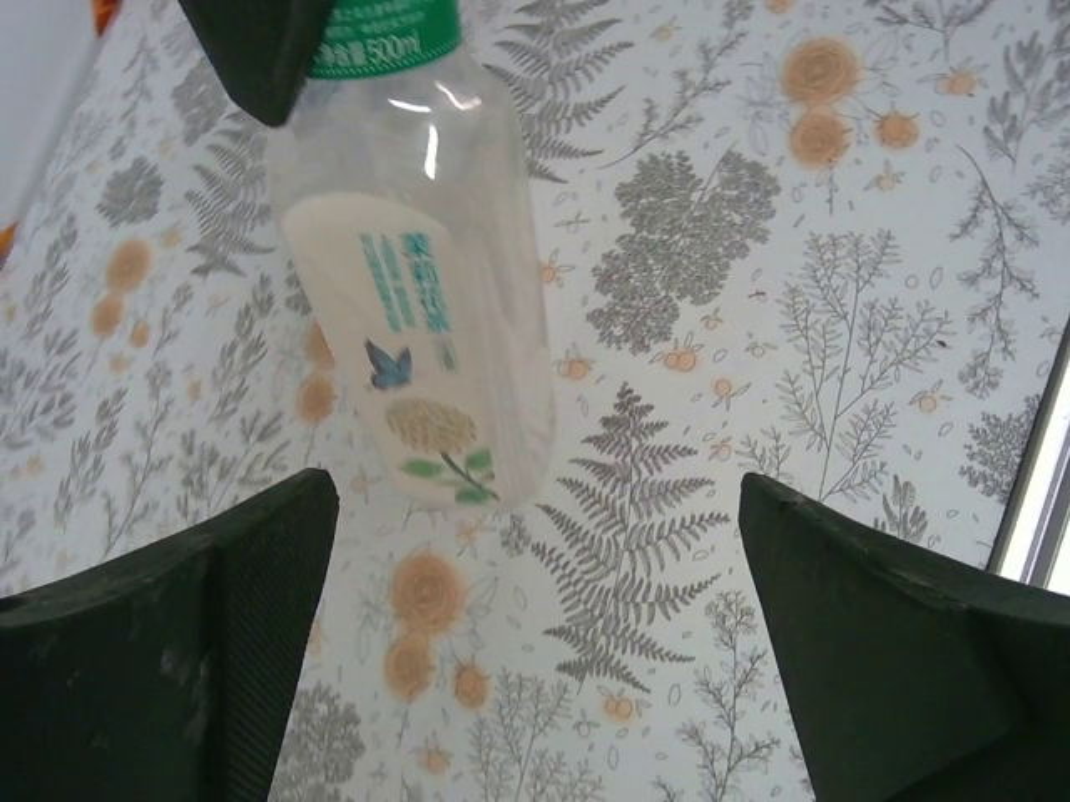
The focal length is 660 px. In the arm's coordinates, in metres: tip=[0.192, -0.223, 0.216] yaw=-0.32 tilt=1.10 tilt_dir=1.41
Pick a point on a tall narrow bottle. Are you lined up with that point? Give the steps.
Tall narrow bottle: at (398, 176)
Going straight down, the gripper lands at: (655, 514)
Offset right in the image ≈ -0.021 m
Offset up in the image ≈ 0.065 m
Image right, in the arm's axes = (cos(yaw), sin(yaw)) = (cos(-0.32), sin(-0.32)) = (0.949, -0.315)
Image up, in the arm's axes = (-sin(yaw), cos(yaw)) = (0.315, 0.949)
Move = offset right × image right + offset up × image up = -0.021 × (0.949, -0.315) + 0.065 × (0.315, 0.949) = (0.001, 0.068) m
Goal = tip + move = (0.192, -0.223) + (0.001, 0.068) = (0.193, -0.155) m
Length of the move = √(0.001² + 0.068²) = 0.068 m
Lined up (within 0.02 m)? 0.068 ≥ 0.02, so no
